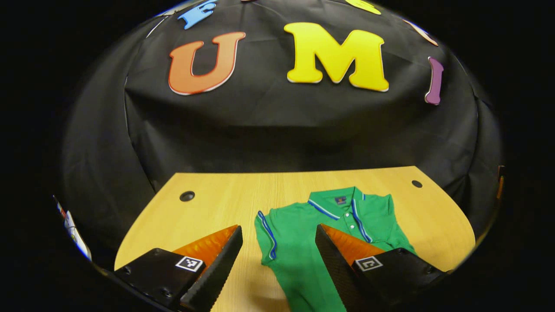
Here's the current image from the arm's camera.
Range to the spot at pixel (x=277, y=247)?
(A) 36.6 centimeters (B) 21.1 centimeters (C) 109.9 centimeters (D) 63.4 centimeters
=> (B)
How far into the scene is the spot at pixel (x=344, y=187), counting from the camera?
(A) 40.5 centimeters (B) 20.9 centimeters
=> (A)
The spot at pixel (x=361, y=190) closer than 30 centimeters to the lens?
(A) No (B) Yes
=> (A)
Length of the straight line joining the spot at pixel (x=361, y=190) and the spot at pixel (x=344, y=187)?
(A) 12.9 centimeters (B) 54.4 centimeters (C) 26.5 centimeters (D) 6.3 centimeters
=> (D)
